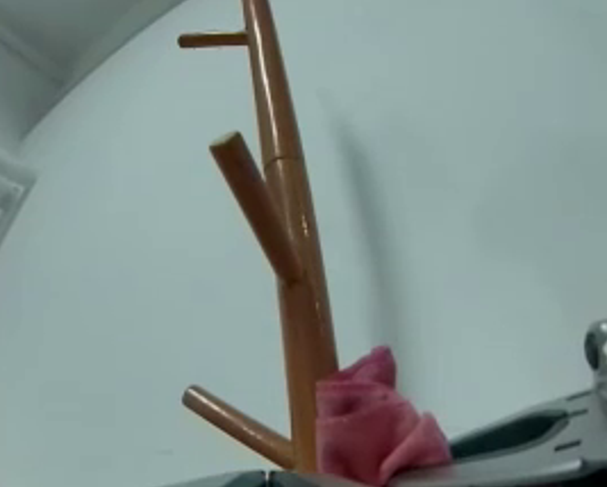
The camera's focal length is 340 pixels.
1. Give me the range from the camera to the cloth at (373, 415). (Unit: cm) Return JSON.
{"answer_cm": 15.3}
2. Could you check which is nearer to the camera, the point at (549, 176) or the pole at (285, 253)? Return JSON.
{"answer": "pole at (285, 253)"}
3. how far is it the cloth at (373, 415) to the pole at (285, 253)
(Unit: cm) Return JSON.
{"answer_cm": 9.8}
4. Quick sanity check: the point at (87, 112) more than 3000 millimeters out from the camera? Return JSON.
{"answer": false}
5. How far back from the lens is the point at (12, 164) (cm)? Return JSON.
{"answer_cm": 113.3}
